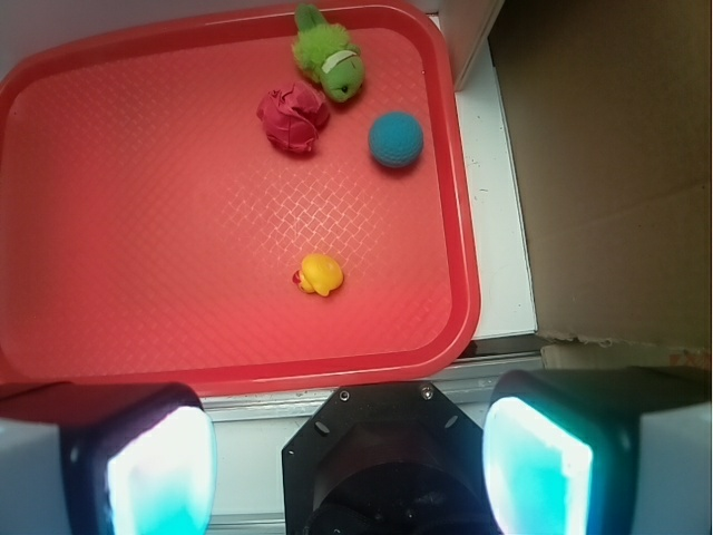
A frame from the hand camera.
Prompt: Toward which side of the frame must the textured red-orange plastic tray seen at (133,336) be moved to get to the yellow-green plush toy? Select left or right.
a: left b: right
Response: b

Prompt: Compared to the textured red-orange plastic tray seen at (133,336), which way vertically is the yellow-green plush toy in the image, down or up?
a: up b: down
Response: a

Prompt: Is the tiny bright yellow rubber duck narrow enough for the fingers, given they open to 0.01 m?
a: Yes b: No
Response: b

